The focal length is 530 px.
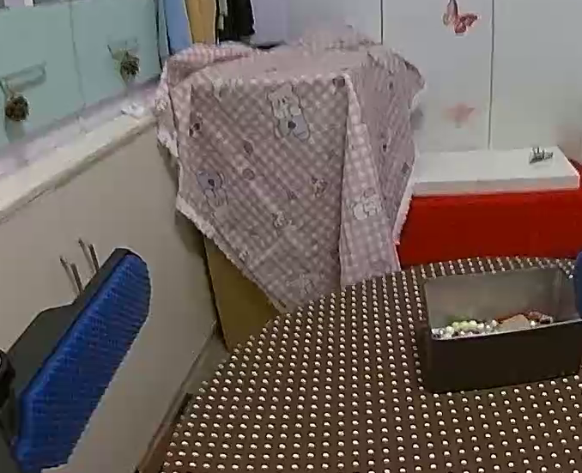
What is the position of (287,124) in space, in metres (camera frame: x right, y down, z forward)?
(-0.010, -0.261, 1.219)

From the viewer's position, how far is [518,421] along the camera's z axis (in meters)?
0.407

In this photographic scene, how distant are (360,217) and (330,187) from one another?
0.107 metres

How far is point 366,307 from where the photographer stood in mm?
590

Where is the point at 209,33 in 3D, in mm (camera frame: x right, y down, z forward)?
(-247, -574, 1440)

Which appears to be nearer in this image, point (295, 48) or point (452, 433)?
point (452, 433)

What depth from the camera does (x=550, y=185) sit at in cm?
156.3

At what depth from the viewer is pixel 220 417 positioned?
1.526ft

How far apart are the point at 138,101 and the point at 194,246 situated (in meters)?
0.422

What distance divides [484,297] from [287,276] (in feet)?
2.913

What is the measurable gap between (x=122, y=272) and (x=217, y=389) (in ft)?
1.336

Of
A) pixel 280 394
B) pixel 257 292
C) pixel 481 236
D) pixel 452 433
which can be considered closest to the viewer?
pixel 452 433

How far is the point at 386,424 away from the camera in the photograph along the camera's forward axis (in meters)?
0.434

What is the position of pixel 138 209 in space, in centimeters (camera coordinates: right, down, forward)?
(-34.4, -4.8, 116.9)

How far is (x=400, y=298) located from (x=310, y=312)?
103mm

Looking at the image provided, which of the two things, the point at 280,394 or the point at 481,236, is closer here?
the point at 280,394

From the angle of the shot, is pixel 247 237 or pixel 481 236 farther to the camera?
pixel 481 236

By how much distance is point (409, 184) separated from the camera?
166.2cm

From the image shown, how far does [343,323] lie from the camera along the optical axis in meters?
0.571

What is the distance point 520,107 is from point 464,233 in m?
0.538

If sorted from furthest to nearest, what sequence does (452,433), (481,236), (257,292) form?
(481,236) → (257,292) → (452,433)

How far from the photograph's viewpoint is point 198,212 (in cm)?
135.8

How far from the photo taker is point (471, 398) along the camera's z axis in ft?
1.449
